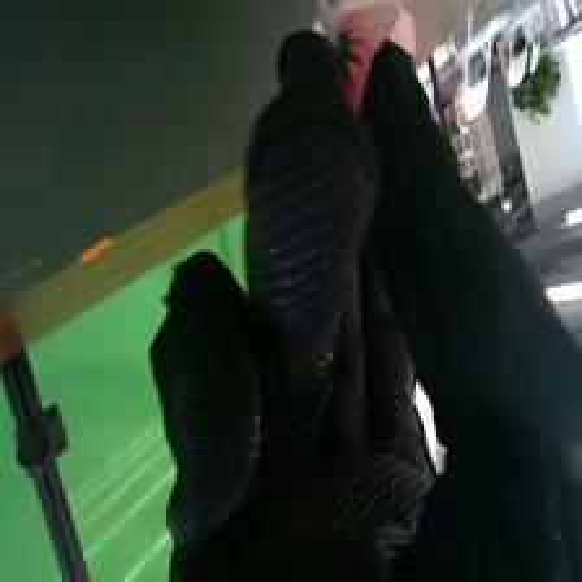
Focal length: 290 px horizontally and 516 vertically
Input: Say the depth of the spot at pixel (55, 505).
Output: 284 millimetres
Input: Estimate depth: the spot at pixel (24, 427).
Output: 288 millimetres
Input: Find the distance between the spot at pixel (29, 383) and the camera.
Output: 301 millimetres
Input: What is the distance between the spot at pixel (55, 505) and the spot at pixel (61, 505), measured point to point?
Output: 4 millimetres
